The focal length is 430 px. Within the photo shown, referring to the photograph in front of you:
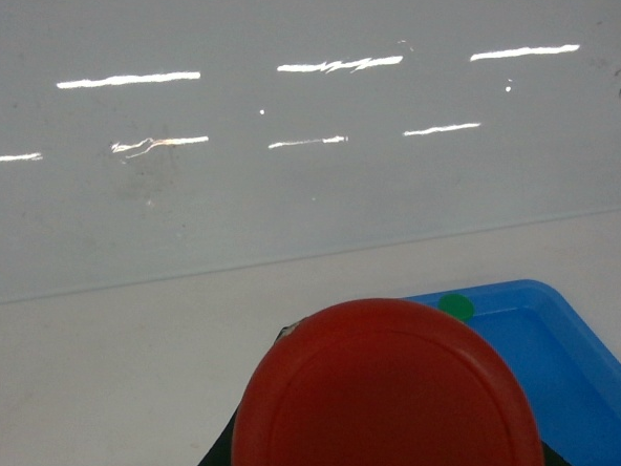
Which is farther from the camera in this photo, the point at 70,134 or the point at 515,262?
the point at 515,262

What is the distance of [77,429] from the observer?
43.3 cm

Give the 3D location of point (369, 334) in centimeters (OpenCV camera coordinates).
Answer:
(1.0, 1.7, 7.0)

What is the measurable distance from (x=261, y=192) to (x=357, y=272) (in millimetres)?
179

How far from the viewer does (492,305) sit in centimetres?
53.4

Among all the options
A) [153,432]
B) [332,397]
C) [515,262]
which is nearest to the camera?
[332,397]

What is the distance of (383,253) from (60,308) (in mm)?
457

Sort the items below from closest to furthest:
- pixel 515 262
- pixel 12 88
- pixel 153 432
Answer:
pixel 153 432 < pixel 12 88 < pixel 515 262

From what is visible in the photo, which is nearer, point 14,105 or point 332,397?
point 332,397

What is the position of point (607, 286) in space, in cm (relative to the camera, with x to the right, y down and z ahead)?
(41.9, 7.5, 57.6)

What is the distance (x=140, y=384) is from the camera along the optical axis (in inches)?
18.63

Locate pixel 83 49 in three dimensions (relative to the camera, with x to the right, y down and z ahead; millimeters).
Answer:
(-275, -223, 519)

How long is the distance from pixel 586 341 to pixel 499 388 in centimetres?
50.8

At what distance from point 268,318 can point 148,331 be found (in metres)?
0.152

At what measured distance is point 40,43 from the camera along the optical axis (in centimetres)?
51.0

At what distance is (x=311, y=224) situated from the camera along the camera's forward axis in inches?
24.91

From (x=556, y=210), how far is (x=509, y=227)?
0.101 meters

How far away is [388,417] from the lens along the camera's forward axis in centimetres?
6.5

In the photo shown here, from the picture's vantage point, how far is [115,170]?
0.563 metres

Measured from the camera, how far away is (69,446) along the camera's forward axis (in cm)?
42.0

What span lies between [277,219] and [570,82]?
1.645 ft

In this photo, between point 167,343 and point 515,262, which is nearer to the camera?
point 167,343

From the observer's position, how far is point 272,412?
0.184ft
